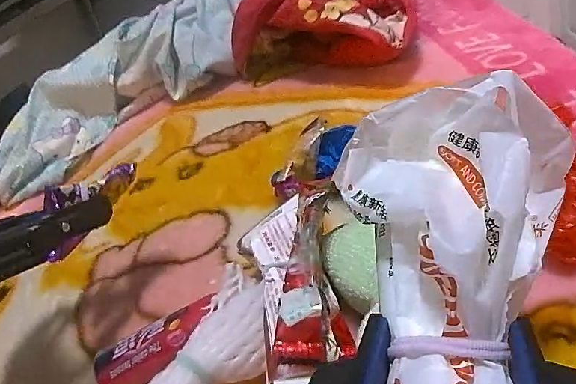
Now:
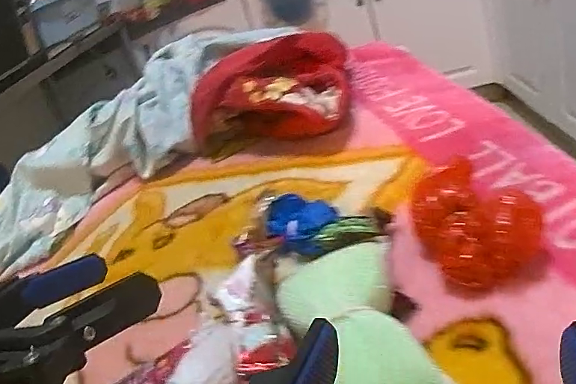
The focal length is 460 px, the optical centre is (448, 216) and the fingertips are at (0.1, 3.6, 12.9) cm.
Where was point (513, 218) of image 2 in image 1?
out of view
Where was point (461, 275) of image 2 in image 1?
[559, 247]
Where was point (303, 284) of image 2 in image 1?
[357, 238]
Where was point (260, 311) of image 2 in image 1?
[303, 272]
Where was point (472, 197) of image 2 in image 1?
out of view
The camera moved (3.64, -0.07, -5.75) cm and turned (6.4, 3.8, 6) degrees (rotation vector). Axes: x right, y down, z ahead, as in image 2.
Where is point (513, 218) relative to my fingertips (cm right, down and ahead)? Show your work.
In image 1: out of view, so can't triangulate
Estimated depth ≈ 28.7 cm
Right of the camera = (x − centre x) × depth ÷ focal length = (513 − 448) × 28.7 ÷ 460 = 4.1 cm
Down from the camera = (y − centre y) × depth ÷ focal length = (218 − 216) × 28.7 ÷ 460 = 0.1 cm
From the fingertips = (right, down, depth) − fingertips = (4.1, 0.1, 28.7) − (0.1, 3.6, 12.9) = (4.0, -3.5, 15.8) cm
Between the fingers? no
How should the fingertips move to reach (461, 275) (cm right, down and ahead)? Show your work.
In image 1: (559, 247)
Lens distortion: small
Corrected for the turn = (559, 247) rotated by (-6.4, -3.8, -6) degrees = (534, 288)
Parallax in x = 534 − 461 = 73 px
Pixels from centre = 534 − 448 = 86 px
Depth = (focal length × move right − pixels from centre × move ahead) ÷ parallax = (460 × 3.64 − 86 × (-5.75)) ÷ 73 = (1674.4 − (-494.5)) ÷ 73 = 2168.9 ÷ 73 = 29.7 cm
Right of the camera = (x − centre x) × depth ÷ focal length = (461 − 448) × 29.7 ÷ 460 = 0.8 cm
Down from the camera = (y − centre y) × depth ÷ focal length = (275 − 216) × 29.7 ÷ 460 = 3.8 cm
From the fingertips = (right, down, depth) − fingertips = (0.8, 3.8, 29.7) − (0.1, 3.6, 12.9) = (0.7, 0.2, 16.8) cm
Between the fingers? no
